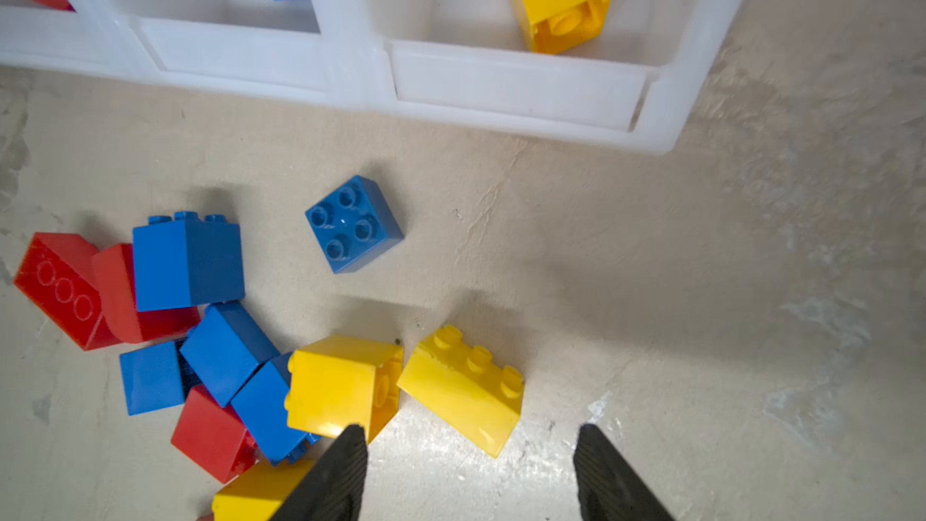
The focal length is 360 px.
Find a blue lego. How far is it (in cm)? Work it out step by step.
Location: (187, 253)
Endpoints: (183, 211), (191, 306)
Size in pixels = sqrt((191 - 183)**2 + (306 - 211)**2) = 95 px
True size ~ 4.5 cm
Depth = focal length * true size / size in pixels = 360 * 4.5 / 95 = 17.1 cm
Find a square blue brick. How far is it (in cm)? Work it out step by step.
Location: (226, 348)
Endpoints: (202, 319), (249, 378)
Size in pixels = sqrt((249 - 202)**2 + (378 - 319)**2) = 75 px
True size ~ 3.9 cm
Depth = focal length * true size / size in pixels = 360 * 3.9 / 75 = 18.7 cm
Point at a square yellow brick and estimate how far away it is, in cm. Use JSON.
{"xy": [344, 370], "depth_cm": 15.5}
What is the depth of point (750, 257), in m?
0.15
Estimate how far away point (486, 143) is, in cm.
17.6
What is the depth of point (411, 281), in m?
0.18
